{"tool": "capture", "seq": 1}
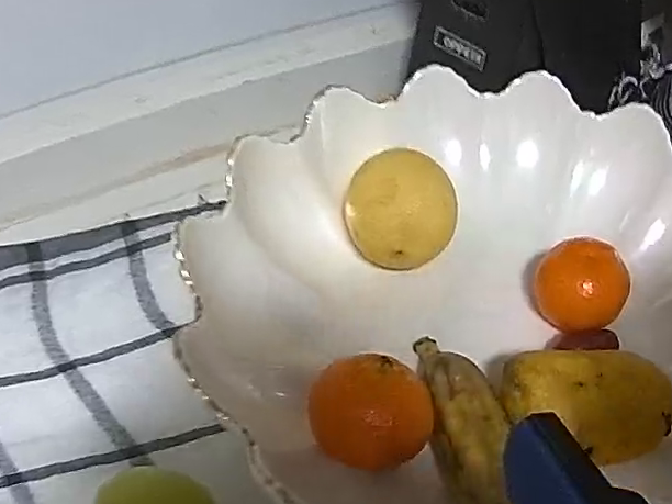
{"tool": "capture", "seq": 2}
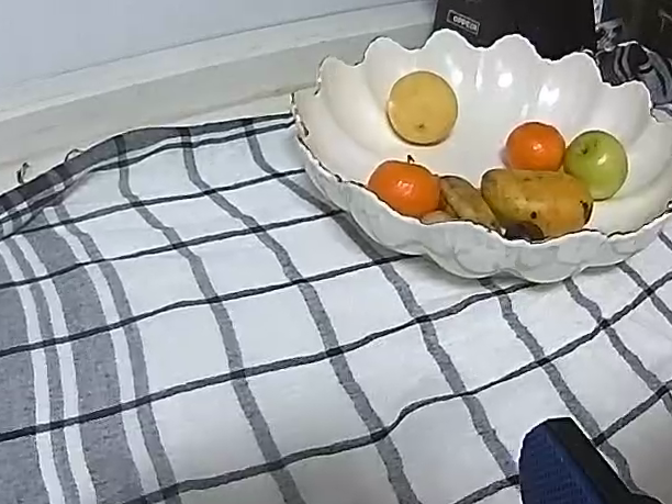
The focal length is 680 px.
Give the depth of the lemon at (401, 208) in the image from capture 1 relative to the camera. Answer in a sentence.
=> The camera's distance to the lemon at (401, 208) in the image from capture 1 comes out to 30.4cm.
